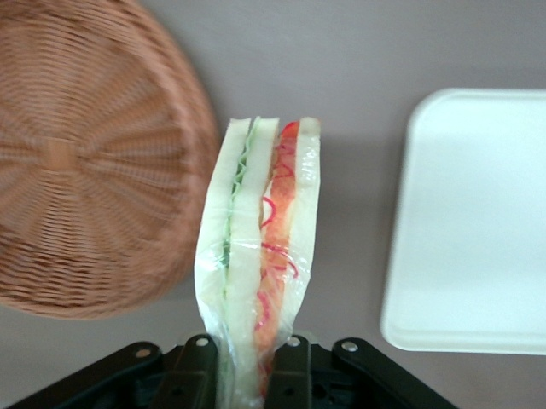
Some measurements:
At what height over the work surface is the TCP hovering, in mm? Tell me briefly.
I'd estimate 163 millimetres.
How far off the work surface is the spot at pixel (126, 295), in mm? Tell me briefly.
It's 46 millimetres up.
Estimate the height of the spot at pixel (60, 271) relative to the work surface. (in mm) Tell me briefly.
Its height is 21 millimetres.
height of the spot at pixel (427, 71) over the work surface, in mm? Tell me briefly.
Its height is 0 millimetres.
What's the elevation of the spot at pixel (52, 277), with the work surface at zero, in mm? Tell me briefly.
It's 28 millimetres up.
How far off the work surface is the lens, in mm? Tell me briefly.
The camera is at 300 millimetres.
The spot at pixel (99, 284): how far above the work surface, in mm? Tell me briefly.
It's 30 millimetres up.
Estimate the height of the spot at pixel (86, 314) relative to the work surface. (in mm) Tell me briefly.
Its height is 52 millimetres.
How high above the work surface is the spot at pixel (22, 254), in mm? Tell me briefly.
It's 17 millimetres up.
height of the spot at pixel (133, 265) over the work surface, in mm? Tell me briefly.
It's 22 millimetres up.
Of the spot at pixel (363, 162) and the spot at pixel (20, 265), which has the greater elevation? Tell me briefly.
It's the spot at pixel (20, 265).
